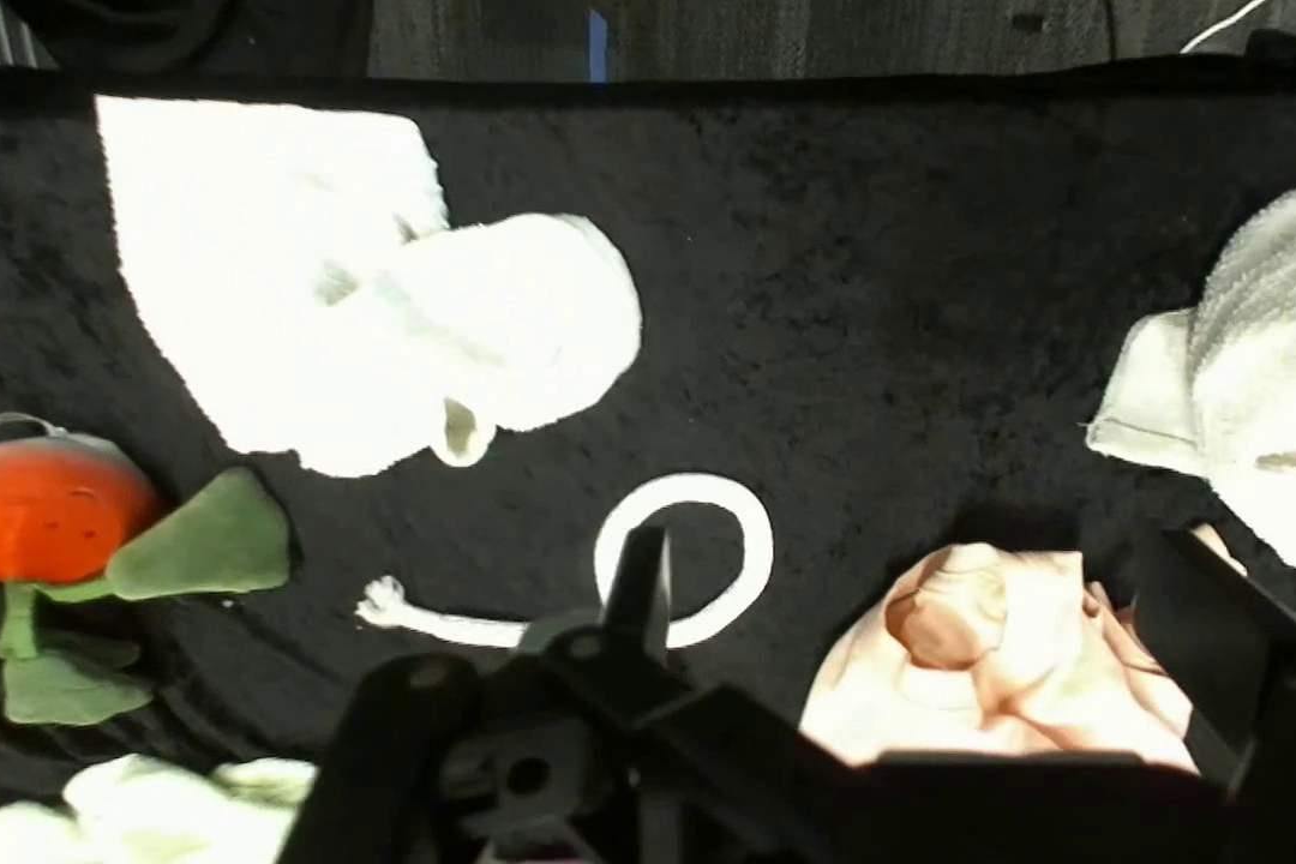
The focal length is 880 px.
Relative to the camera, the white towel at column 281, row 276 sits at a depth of 39.2 cm.
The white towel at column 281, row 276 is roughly 23.9 cm across.
